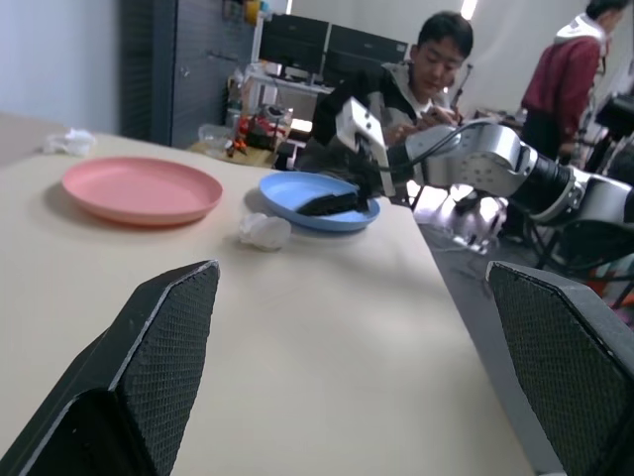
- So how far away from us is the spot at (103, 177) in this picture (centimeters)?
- 52.0 cm
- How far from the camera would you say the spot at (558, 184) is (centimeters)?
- 40.8 cm
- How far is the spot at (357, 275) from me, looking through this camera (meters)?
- 0.457 m
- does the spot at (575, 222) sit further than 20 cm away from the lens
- Yes
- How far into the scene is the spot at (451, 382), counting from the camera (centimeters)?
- 32.8 cm
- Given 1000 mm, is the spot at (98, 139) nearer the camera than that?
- Yes
